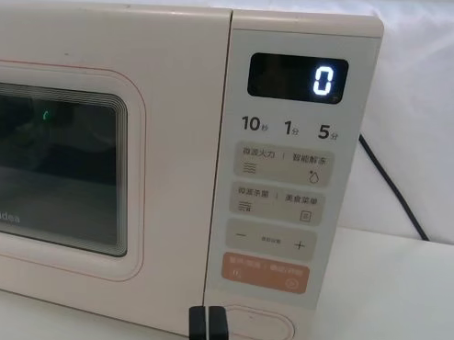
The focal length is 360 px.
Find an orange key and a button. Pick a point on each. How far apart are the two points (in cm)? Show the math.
Orange key: pixel (265, 270), depth: about 24.8 cm
Button: pixel (255, 322), depth: about 26.5 cm
Offset in the image plane: about 4.2 cm
Depth offset = 26.5 - 24.8 = 1.7 cm
Straight-line distance = sqrt(offset in the image plane^2 + depth offset^2) = sqrt(4.2^2 + 1.7^2) = 4.5 cm
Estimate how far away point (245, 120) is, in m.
0.22
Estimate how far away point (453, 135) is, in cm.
43.8
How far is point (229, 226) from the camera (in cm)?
24.3
